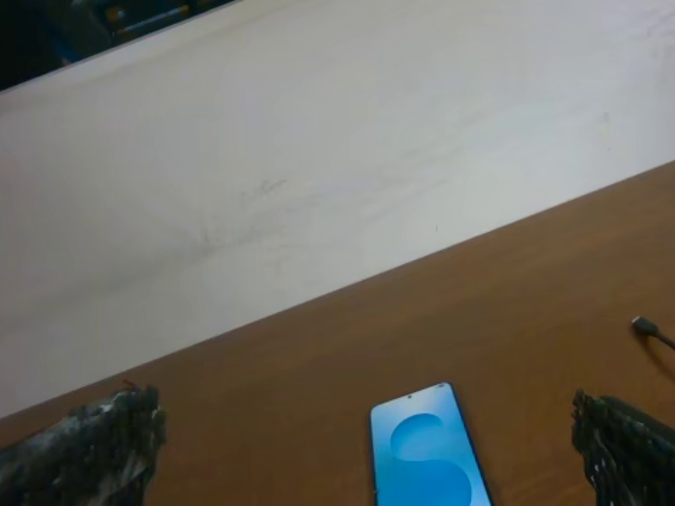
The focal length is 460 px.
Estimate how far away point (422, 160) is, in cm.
61.1
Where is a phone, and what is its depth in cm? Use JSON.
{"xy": [428, 475], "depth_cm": 31.5}
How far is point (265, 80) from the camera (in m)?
0.552
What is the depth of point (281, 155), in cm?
58.5
